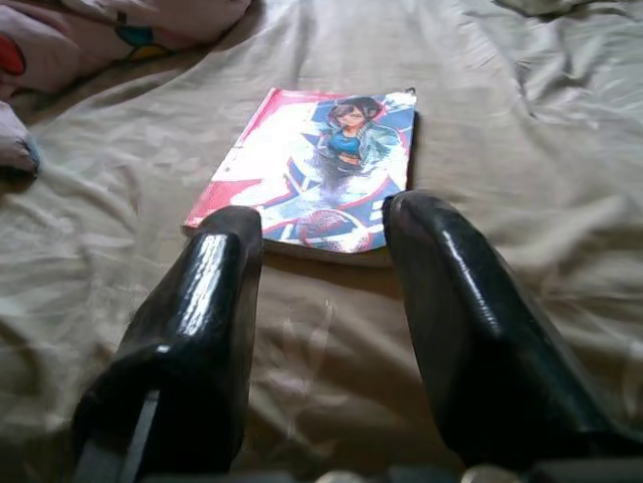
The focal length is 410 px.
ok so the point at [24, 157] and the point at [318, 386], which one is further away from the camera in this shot point at [24, 157]
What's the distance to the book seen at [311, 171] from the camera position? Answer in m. 0.311
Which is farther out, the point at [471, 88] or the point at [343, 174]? point at [471, 88]
